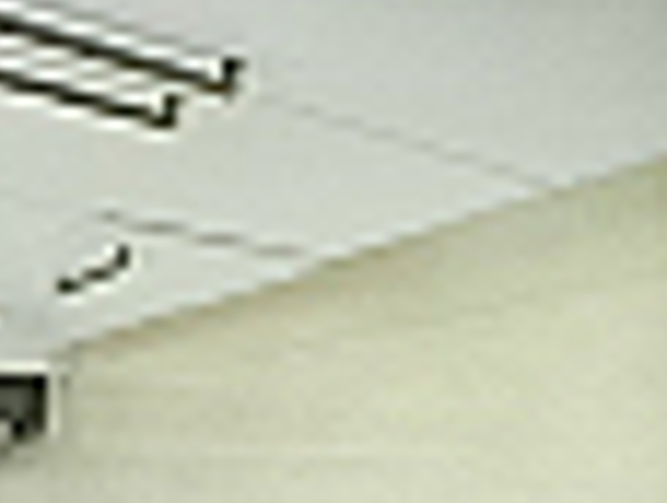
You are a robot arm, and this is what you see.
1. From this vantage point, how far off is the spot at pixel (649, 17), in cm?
80.0
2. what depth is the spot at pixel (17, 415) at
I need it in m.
2.742
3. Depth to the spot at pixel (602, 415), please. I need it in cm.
122.1
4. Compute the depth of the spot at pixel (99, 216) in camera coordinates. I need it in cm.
147.2
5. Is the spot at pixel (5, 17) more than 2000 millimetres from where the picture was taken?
nope
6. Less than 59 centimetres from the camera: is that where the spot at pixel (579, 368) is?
nope
